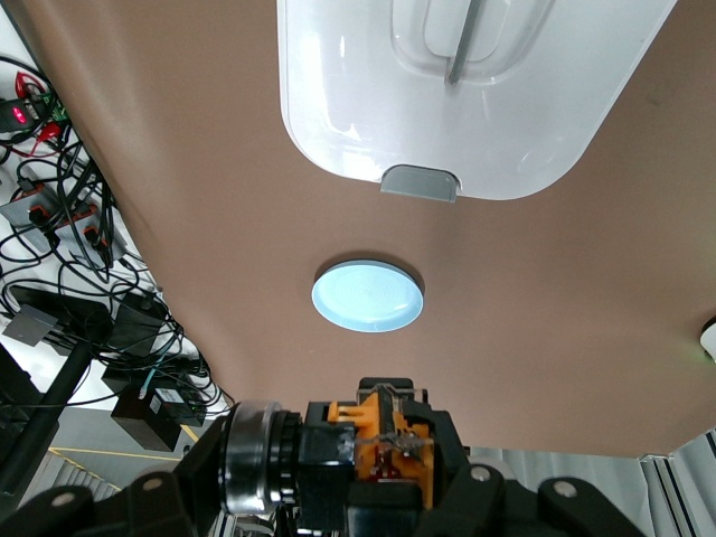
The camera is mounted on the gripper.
Tell me the distance between the camera and the point at column 392, row 125. (Unit: centimetres)
Answer:
32.3 centimetres
Which is closer to the camera if you compare the point at column 556, row 314 and the point at column 567, row 206?
Answer:
The point at column 567, row 206
farther from camera: the point at column 695, row 326 or the point at column 204, row 360?
Answer:
The point at column 204, row 360
Tell me the distance between the camera and the point at column 246, row 360. (Unit: centimetres)
Answer:
94.8 centimetres
Compute the depth of the point at column 389, row 415 in camera coordinates. (Unit: centimetres)
Answer:
13.6 centimetres
